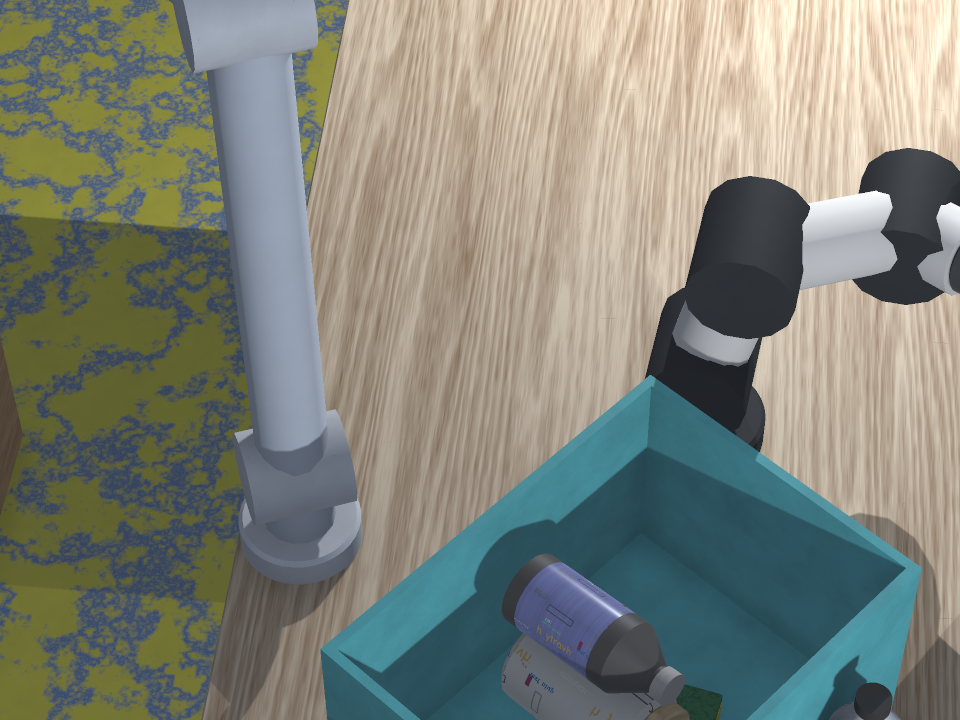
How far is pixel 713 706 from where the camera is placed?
222.3 cm

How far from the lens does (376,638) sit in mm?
2098

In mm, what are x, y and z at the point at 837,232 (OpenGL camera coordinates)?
(319, 114, -2272)

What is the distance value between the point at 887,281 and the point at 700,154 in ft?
1.411

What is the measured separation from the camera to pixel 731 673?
7.520 feet

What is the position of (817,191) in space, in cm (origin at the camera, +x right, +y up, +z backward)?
(35.6, 17.8, -268.3)

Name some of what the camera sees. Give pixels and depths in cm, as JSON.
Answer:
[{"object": "bottle", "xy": [589, 630], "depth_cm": 208.8}]

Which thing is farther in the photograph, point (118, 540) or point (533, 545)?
point (118, 540)

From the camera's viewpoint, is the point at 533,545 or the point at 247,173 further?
the point at 533,545

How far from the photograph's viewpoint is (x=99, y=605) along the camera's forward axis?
3.412 m

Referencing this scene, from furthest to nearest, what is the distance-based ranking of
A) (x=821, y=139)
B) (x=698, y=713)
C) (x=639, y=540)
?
(x=821, y=139), (x=639, y=540), (x=698, y=713)

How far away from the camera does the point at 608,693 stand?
213.2 cm

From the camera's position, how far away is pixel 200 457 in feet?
11.724

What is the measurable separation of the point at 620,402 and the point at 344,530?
311mm

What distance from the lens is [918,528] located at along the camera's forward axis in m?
2.398

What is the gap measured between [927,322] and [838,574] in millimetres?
464

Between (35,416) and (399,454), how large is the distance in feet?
4.229

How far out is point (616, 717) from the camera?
6.958 feet
